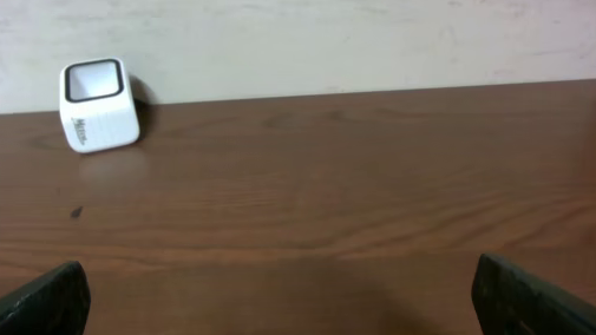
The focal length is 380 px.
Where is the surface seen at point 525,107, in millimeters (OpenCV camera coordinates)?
(322, -85, 559)

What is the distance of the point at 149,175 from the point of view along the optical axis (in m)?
0.433

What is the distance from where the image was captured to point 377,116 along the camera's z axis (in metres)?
0.544

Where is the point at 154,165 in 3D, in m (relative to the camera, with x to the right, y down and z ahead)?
(-0.173, -0.002, 0.449)

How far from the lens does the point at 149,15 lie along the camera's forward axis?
508 mm

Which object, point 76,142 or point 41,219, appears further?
point 76,142

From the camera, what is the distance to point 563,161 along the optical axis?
0.443 m

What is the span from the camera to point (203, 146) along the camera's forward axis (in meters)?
0.485

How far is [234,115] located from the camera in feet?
1.834

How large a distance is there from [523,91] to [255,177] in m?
0.453

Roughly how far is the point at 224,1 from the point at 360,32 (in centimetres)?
19.5

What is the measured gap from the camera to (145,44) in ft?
1.739

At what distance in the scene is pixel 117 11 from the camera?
0.501 metres

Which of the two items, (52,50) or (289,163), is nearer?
(289,163)

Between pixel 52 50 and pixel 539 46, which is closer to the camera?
pixel 52 50

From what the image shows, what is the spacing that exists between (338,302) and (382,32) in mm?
401

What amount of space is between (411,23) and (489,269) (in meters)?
0.518

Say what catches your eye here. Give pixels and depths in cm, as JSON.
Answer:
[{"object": "scanner", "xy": [98, 104], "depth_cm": 44.2}]
